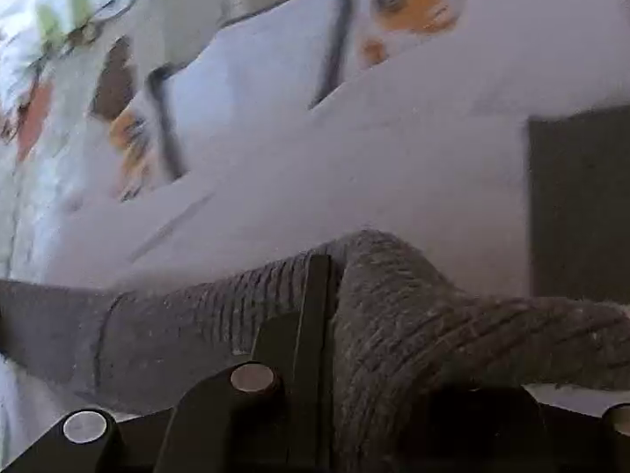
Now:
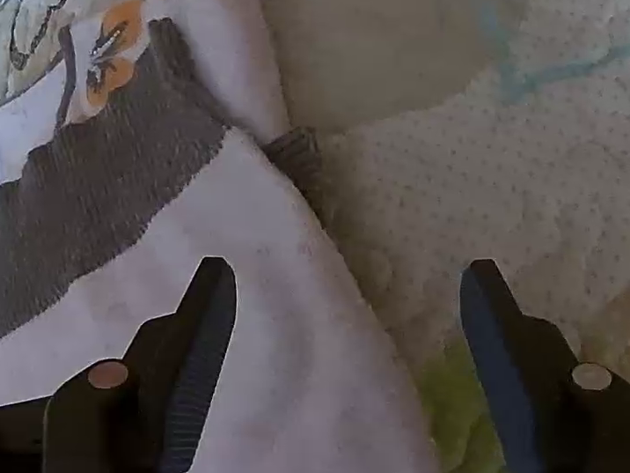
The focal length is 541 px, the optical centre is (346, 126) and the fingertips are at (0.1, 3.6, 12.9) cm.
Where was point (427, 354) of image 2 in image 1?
out of view
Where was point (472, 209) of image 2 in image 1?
out of view
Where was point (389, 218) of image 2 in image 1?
out of view
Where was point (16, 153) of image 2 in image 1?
[262, 76]
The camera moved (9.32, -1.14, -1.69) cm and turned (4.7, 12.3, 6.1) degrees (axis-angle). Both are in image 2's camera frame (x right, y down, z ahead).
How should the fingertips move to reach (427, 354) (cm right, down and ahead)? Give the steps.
Match in image 1: out of view, so can't triangulate
Depth by eye ≈ 14.7 cm
Right of the camera ≈ 2.4 cm
Down from the camera ≈ 6.7 cm
From the fingertips = (right, down, depth) - fingertips = (2.4, 6.7, 14.7) - (0.1, 3.6, 12.9) = (2.3, 3.1, 1.8) cm
Would the fingertips close on that exact spot? no
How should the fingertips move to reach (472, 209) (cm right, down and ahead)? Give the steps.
Match in image 1: out of view, so can't triangulate
Depth by eye ≈ 16.0 cm
Right of the camera = (x - centre x) × depth / focal length = (472 - 346) × 16.0 / 541 = 3.7 cm
Down from the camera = (y - centre y) × depth / focal length = (209 - 126) × 16.0 / 541 = 2.5 cm
From the fingertips = (right, down, depth) - fingertips = (3.7, 2.5, 16.0) - (0.1, 3.6, 12.9) = (3.6, -1.1, 3.1) cm
Would the fingertips close on that exact spot? no
